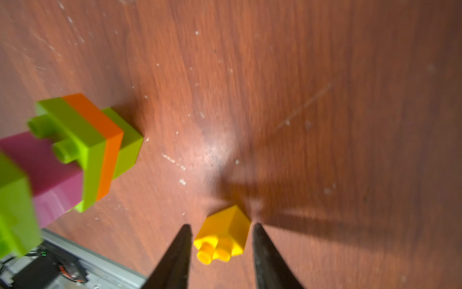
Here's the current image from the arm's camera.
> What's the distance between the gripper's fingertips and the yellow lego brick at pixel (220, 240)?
0.3 in
